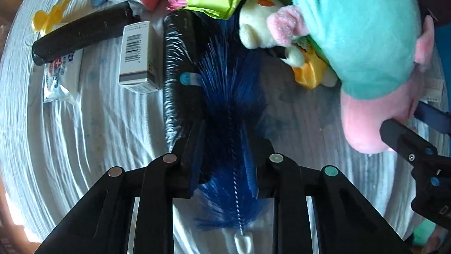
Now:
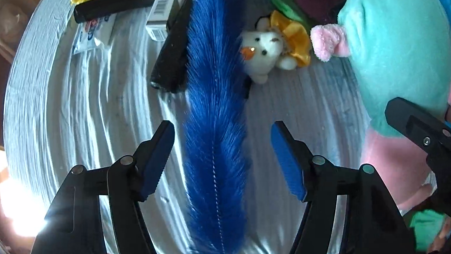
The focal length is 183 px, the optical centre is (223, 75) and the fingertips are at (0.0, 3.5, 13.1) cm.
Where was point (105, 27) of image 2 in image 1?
[71, 70]
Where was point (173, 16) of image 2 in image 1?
[154, 58]
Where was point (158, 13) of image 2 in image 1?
[131, 59]
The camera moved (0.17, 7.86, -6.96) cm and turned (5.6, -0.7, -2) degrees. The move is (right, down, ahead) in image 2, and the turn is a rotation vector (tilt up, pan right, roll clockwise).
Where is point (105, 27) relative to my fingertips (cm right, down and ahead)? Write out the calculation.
Match in image 1: (71, 70)
Lens distortion: too large to triangulate
Estimated depth ≈ 23.7 cm
Right of the camera ≈ -18.4 cm
Down from the camera ≈ -7.4 cm
Offset = (right, down, depth) - fingertips = (-18.4, -7.4, 23.7) - (0.0, 3.5, 13.1) = (-18.4, -10.9, 10.6) cm
Is that point where the fingertips would close? no
